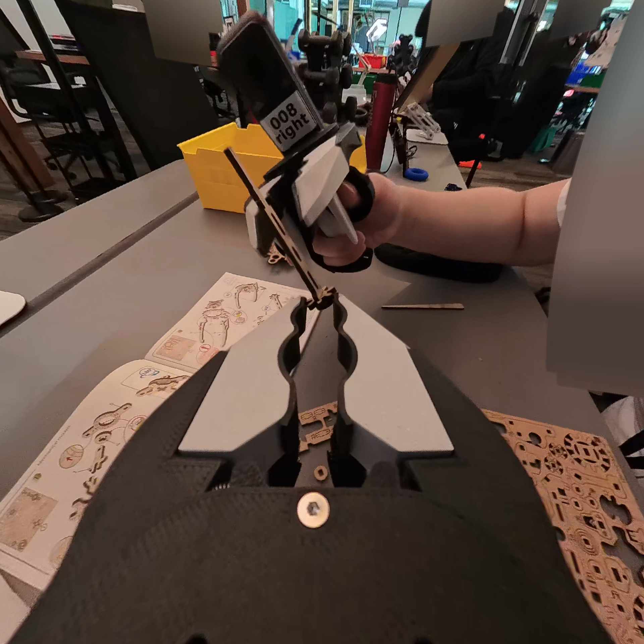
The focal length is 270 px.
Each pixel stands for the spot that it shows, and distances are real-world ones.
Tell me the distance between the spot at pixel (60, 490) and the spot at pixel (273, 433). 210 mm
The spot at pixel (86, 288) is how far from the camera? 331 mm
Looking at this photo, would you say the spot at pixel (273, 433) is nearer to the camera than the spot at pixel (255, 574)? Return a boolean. False
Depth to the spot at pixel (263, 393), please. 79 mm
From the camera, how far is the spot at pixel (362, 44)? 4252 mm
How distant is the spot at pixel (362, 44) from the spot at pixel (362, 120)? 4693 mm
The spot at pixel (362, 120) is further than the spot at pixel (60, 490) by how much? 981 mm
